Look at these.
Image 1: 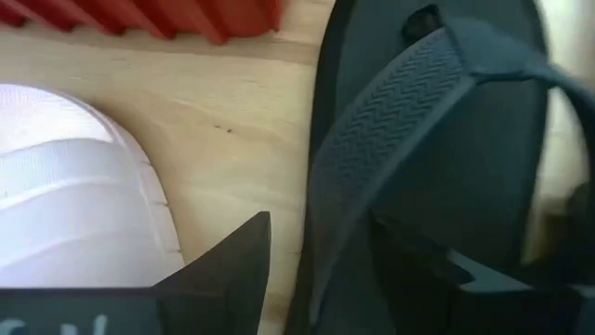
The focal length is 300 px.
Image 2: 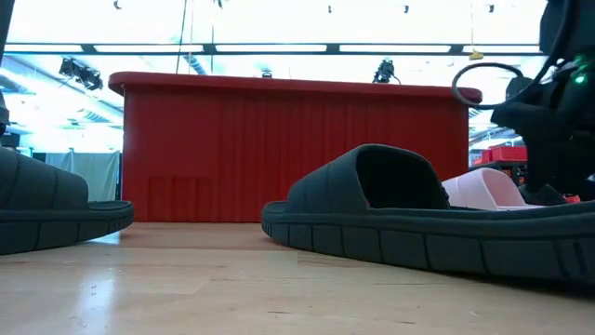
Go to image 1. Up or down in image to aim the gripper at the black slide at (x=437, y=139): Up
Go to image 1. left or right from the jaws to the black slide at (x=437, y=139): Right
